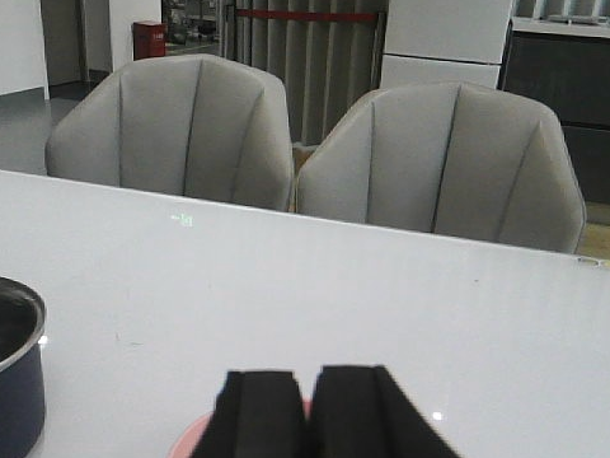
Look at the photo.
Question: I'm trying to figure out if the spot at column 404, row 118 or the spot at column 243, row 409 is closer to the camera. Which?
(A) the spot at column 404, row 118 (B) the spot at column 243, row 409
Answer: (B)

Question: From where this photo was taken, how far away is the spot at column 66, row 392?
(A) 50.6 cm (B) 88.3 cm
Answer: (A)

Question: Estimate the camera's range to the spot at column 502, row 115.
(A) 229.1 cm (B) 160.1 cm (C) 111.9 cm
Answer: (C)

Question: What's the distance from my viewpoint to the spot at column 343, row 148?
(A) 542.2 cm (B) 1185.3 cm (C) 248.1 cm (D) 113.5 cm
Answer: (D)

Question: Estimate depth: the spot at column 361, row 253.
(A) 80.7 cm (B) 150.5 cm
Answer: (A)

